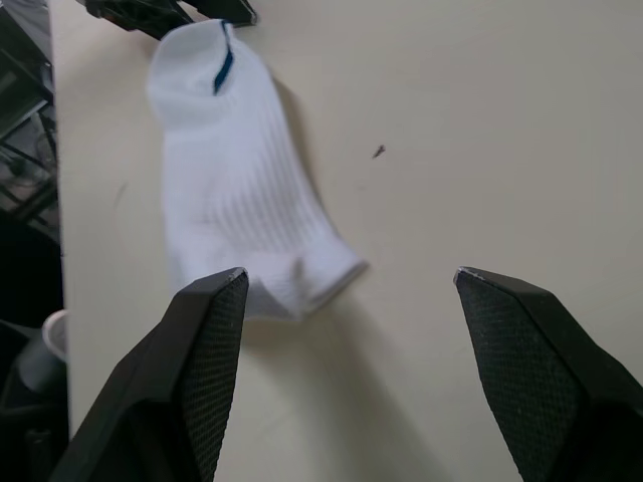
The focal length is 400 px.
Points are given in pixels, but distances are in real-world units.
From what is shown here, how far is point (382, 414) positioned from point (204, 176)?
0.130 metres

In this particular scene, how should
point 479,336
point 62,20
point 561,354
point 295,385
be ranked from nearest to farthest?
point 561,354
point 479,336
point 295,385
point 62,20

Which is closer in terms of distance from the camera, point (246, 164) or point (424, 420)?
point (424, 420)

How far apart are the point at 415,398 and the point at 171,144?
0.176 m

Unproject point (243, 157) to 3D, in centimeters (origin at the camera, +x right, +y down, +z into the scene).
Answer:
(-3.5, -3.8, 17.8)

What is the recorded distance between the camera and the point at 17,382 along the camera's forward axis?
310 mm

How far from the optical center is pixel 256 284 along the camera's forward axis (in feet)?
0.450

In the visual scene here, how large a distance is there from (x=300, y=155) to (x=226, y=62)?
88 millimetres

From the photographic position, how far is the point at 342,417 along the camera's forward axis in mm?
116

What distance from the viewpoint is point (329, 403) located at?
119mm

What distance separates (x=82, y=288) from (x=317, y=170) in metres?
0.129

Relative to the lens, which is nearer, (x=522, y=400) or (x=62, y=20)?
(x=522, y=400)

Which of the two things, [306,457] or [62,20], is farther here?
[62,20]

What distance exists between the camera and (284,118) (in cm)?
18.0

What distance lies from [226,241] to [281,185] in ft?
0.105

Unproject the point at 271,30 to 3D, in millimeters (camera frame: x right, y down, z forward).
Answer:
(-31, -132, 243)

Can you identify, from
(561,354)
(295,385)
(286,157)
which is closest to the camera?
(561,354)

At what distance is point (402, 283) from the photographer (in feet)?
0.420

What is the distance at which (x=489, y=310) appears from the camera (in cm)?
8.7

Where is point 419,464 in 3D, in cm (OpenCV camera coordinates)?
(2.5, 5.8, 10.0)

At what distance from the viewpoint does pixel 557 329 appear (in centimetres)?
6.7

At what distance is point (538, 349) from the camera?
66mm

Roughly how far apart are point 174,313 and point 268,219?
87 mm
